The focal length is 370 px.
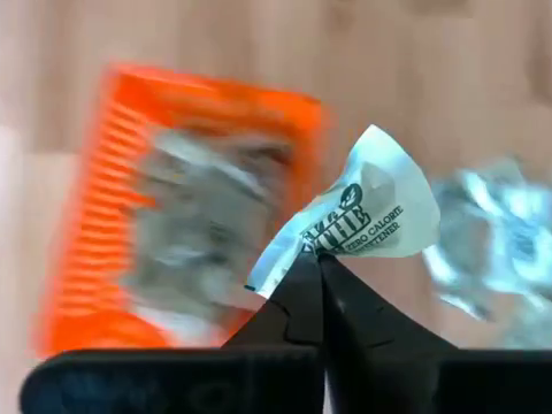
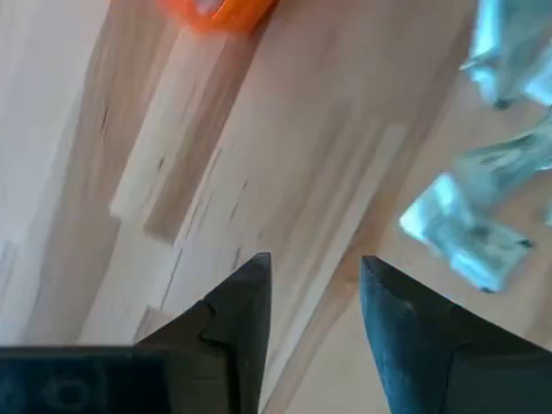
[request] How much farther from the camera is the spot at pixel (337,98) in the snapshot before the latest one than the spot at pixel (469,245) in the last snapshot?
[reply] 5 centimeters.
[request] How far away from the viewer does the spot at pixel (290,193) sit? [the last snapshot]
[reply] Roughly 20 centimeters.
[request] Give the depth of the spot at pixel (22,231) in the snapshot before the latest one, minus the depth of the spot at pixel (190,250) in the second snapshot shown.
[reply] 3 centimeters.
